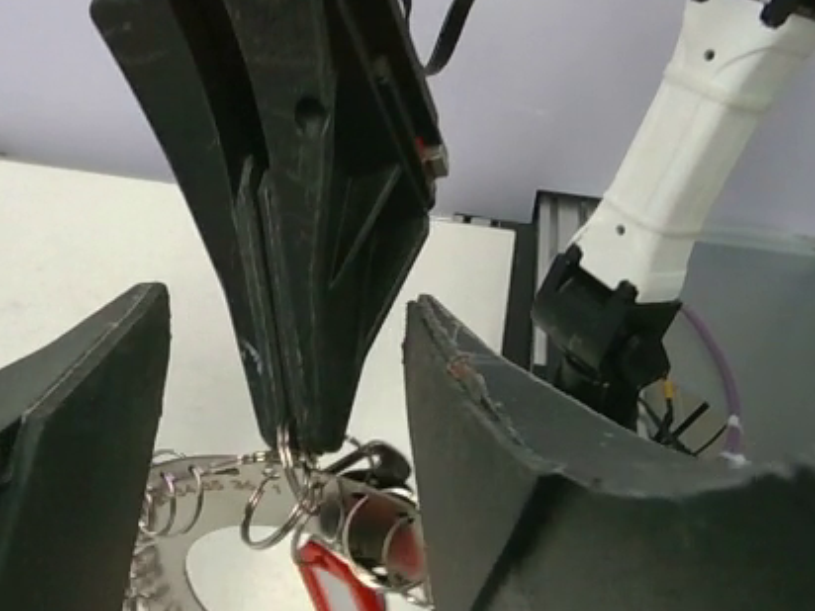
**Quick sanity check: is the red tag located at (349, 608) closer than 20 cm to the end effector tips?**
Yes

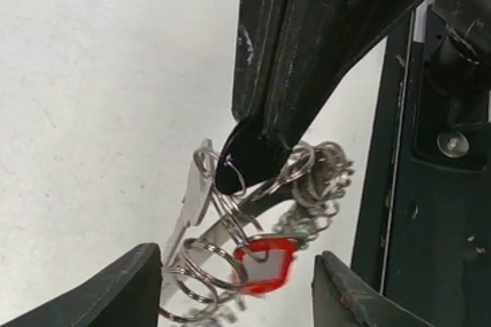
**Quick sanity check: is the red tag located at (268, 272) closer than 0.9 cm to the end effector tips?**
No

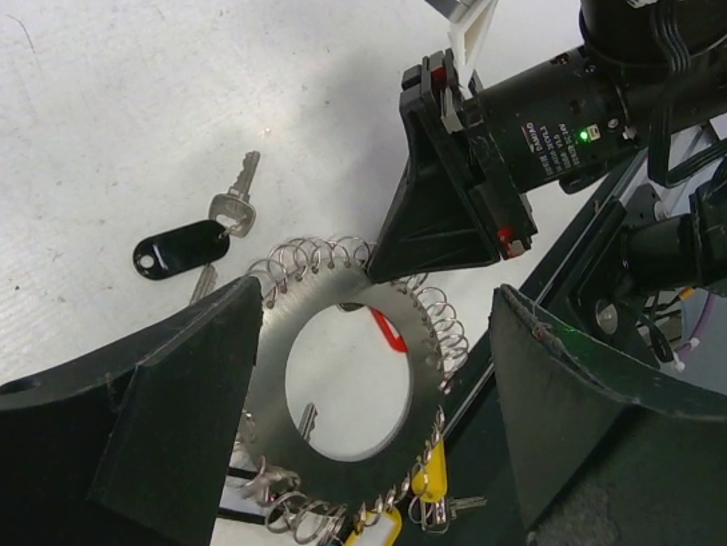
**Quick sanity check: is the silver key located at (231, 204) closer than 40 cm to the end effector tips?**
Yes

